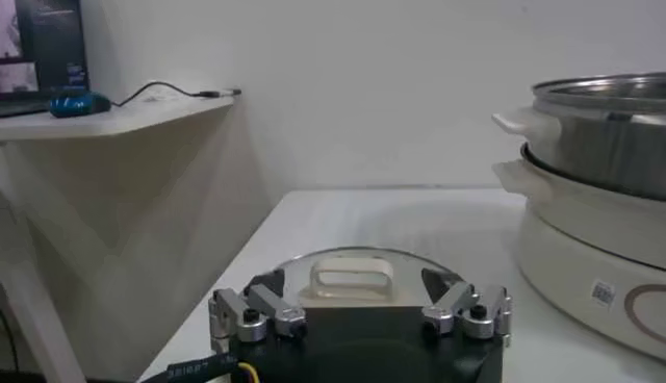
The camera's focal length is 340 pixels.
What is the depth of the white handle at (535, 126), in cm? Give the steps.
True size ≈ 6.2 cm
Opposite edges: (503, 113), (559, 137)
Apparent size = √((559 − 503)² + (137 − 113)²) = 61 px
Depth = focal length × true size / apparent size = 340 × 6.2 / 61 = 34.6 cm
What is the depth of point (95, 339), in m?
1.043
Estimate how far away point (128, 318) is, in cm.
98.8
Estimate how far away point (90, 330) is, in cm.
103.3
